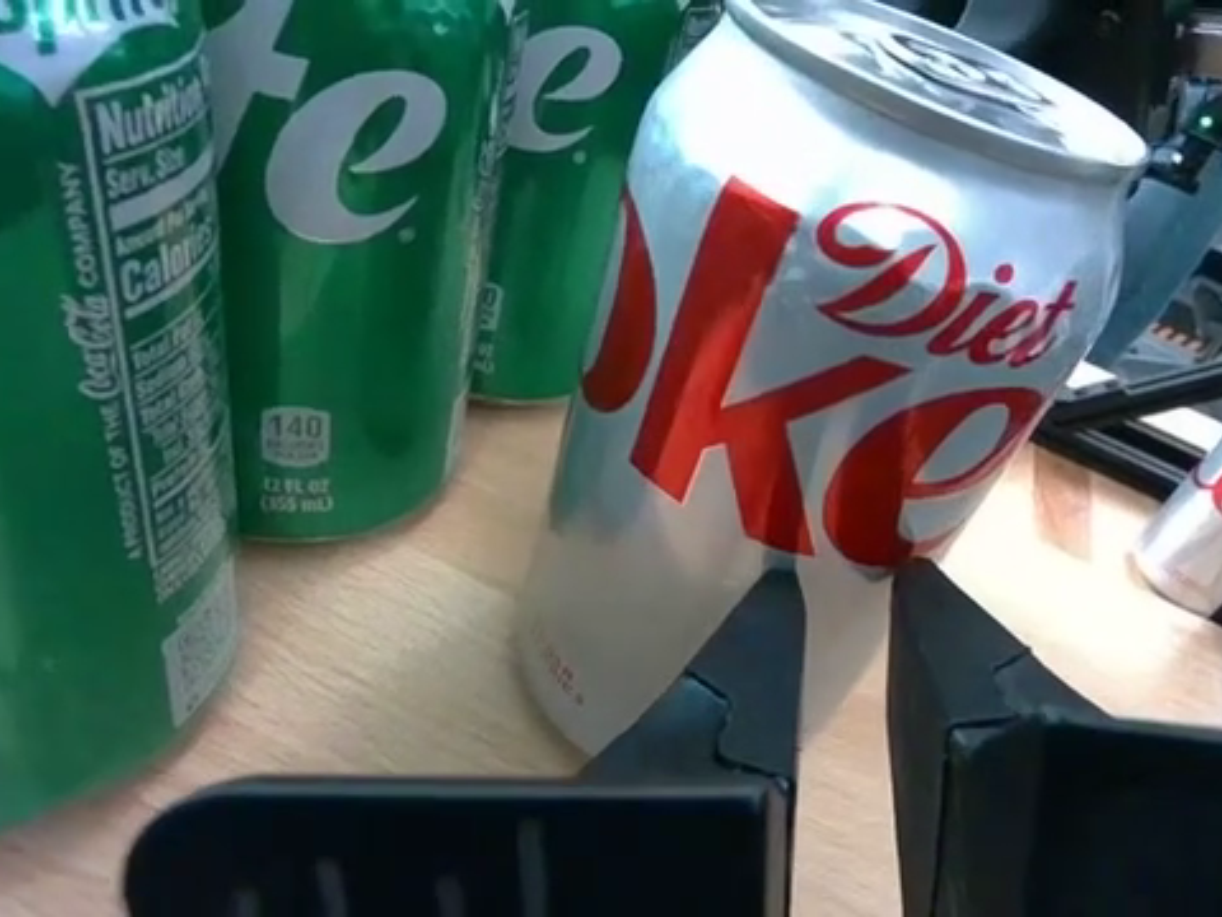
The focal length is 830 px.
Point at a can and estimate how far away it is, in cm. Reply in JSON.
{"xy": [826, 357], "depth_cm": 9.5}
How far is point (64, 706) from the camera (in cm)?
10.3
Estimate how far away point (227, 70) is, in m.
0.102
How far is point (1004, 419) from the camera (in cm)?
10.3
